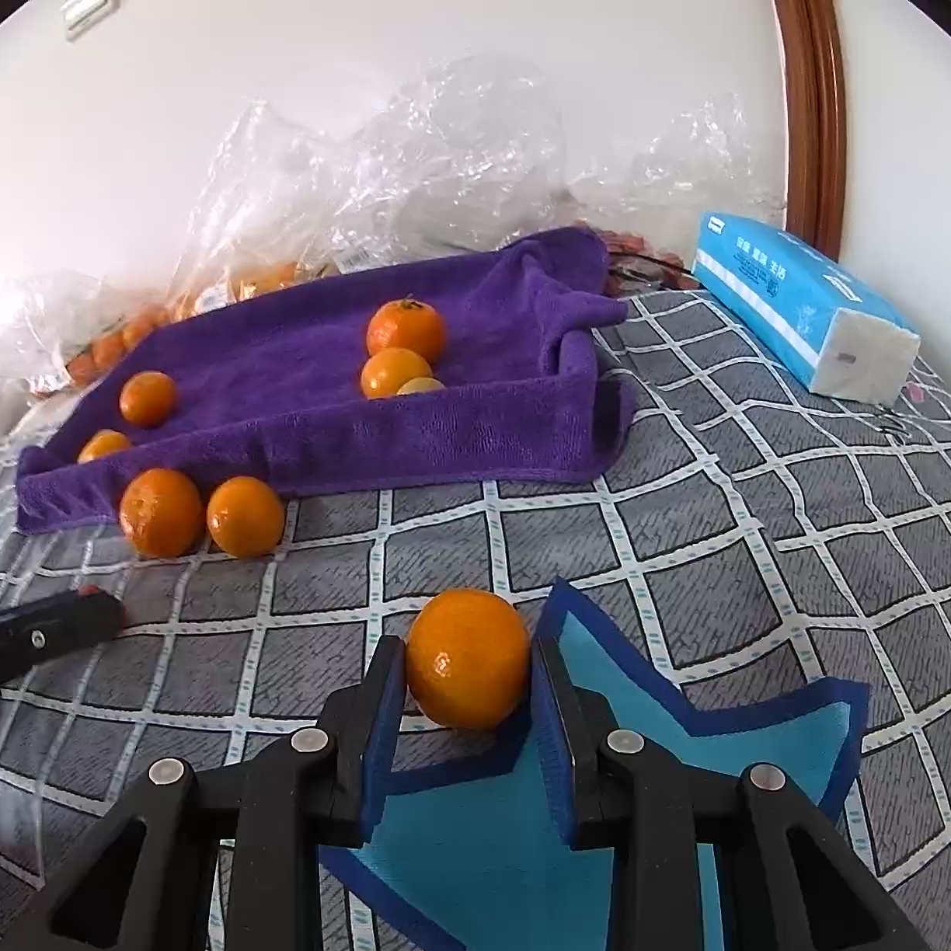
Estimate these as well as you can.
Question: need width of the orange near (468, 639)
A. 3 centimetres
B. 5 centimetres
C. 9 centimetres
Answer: A

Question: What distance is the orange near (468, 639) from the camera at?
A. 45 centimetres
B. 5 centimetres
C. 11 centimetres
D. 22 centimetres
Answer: C

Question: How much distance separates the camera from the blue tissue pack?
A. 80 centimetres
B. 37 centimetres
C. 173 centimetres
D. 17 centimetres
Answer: D

